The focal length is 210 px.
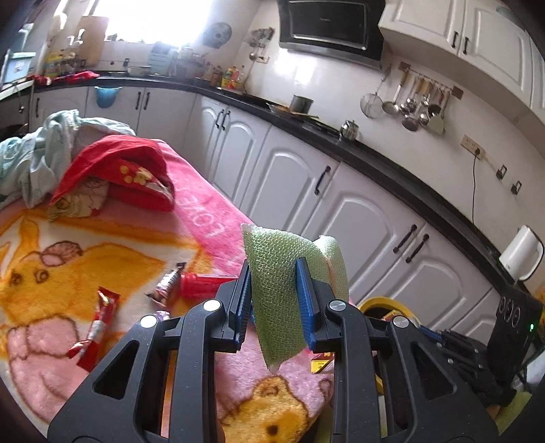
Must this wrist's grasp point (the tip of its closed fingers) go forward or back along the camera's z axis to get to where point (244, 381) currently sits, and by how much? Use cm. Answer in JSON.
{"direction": "forward", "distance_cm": 5.1}

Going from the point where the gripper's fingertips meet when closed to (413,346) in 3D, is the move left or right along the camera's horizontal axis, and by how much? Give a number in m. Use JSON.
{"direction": "right", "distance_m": 0.050}

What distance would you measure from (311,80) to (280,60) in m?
0.41

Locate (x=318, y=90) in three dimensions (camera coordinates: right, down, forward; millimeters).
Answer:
(334, -911, 1284)

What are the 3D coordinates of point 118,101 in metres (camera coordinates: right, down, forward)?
(-0.985, -0.742, 0.919)

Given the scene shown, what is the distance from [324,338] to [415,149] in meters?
1.29

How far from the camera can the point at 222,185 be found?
1276mm

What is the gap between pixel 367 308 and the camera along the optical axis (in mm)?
424

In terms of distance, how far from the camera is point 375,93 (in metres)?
1.03

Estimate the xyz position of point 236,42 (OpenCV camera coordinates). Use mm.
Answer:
(-367, -1801, 1590)

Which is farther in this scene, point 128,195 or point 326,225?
point 326,225

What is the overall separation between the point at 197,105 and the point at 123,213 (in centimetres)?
134.0

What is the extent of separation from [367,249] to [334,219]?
0.575 feet

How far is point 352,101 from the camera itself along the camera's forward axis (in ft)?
3.77

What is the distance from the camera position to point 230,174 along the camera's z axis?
3.935 feet

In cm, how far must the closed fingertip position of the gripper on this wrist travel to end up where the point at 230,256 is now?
22.6

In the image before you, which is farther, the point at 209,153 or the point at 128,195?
the point at 209,153

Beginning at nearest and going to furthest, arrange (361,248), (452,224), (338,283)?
(338,283)
(452,224)
(361,248)

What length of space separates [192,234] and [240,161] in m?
0.85

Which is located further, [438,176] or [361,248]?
[438,176]

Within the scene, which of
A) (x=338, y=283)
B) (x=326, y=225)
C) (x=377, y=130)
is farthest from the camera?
(x=377, y=130)

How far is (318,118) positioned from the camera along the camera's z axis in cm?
134.0

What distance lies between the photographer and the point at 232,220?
42.9 centimetres

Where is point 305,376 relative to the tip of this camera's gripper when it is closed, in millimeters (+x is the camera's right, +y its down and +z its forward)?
(42, 168, 77)

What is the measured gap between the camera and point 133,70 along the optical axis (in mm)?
1107

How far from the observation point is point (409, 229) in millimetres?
616
